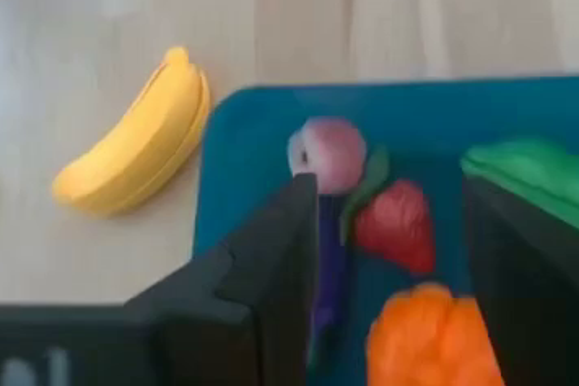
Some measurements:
Is the banana at (124, 170) small enough across to fit a 14 mm opening?
no

Does the strawberry at (394, 220) surpass 10 mm in width?
yes

how long the banana at (124, 170) is? Measure in millimetres. Just the number.
85

What is the distance between the camera and the strawberry at (394, 220)? Measure in millimetres. Just the number.
203

